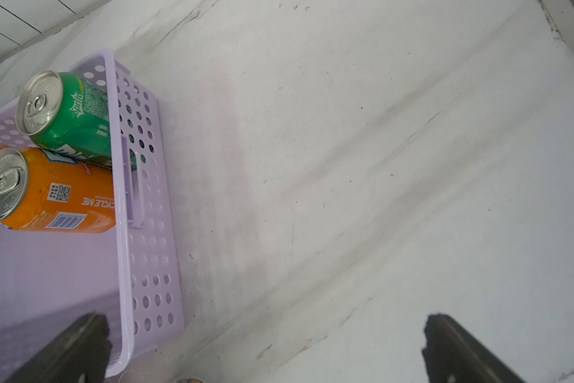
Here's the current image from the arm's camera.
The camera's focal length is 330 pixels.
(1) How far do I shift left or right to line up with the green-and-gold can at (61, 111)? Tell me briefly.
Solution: Probably 169 mm left.
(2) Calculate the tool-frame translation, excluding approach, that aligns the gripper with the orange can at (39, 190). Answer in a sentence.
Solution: Move 190 mm left and 65 mm down.
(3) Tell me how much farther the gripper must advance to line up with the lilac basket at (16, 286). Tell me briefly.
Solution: About 210 mm, forward only.
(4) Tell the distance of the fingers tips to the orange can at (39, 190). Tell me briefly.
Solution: 259 mm.
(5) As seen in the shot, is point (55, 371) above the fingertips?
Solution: No.
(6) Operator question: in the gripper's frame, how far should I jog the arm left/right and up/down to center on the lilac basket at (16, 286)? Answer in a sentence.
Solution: Shift 295 mm left and 222 mm down.
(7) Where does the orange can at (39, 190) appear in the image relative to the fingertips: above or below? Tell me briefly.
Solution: The orange can at (39, 190) appears above the fingertips in the image.
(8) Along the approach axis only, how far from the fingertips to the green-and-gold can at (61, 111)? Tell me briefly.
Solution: Estimated 187 mm.
